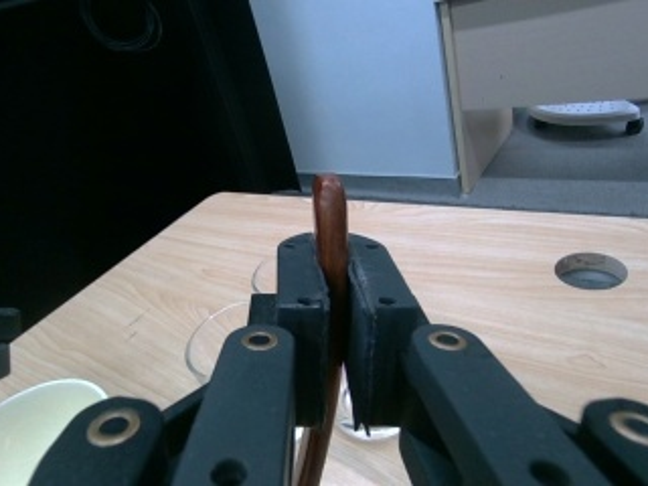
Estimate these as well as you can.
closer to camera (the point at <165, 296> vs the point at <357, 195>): The point at <165, 296>.
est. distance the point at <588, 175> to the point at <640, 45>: 46 centimetres.
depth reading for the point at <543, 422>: 5 centimetres.
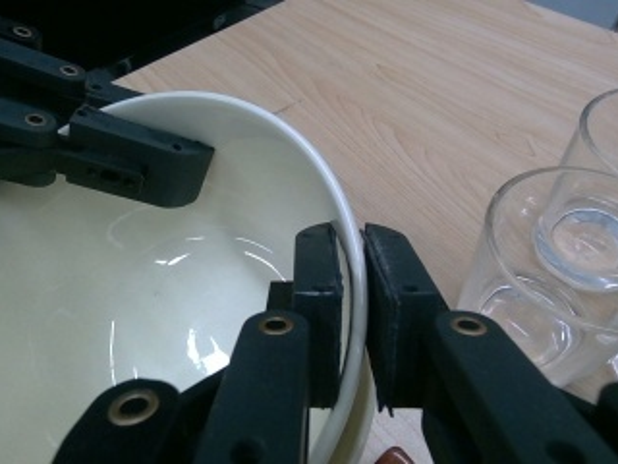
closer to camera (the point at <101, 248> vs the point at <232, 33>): The point at <101, 248>.
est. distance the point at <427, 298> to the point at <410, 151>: 25 centimetres.
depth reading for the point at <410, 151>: 30 centimetres.
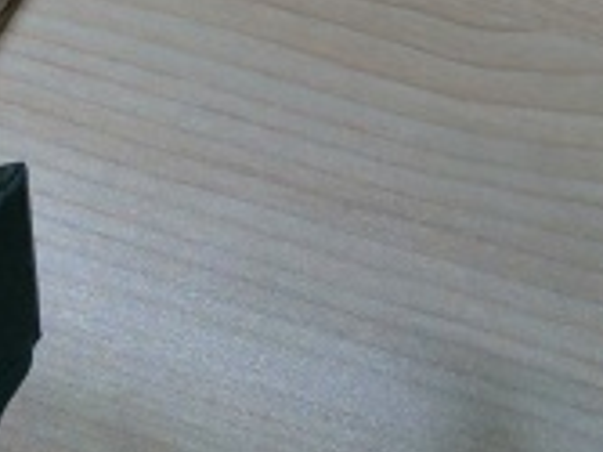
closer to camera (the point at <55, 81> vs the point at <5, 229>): The point at <5, 229>.
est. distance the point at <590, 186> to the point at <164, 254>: 8 centimetres.
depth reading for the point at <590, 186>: 15 centimetres.
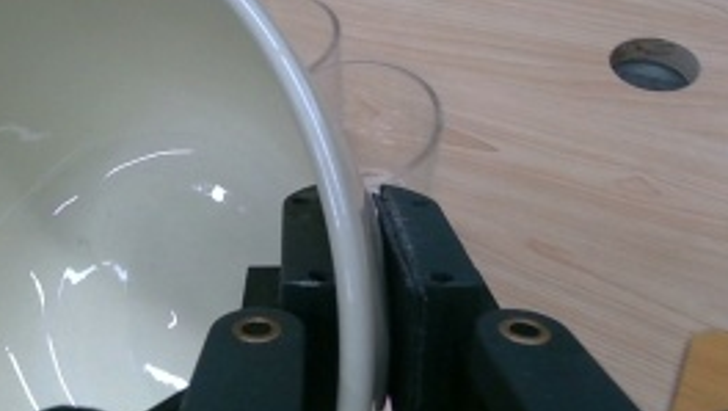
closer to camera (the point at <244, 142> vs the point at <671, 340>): The point at <244, 142>.
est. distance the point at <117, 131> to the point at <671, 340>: 24 centimetres.
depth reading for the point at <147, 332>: 17 centimetres.
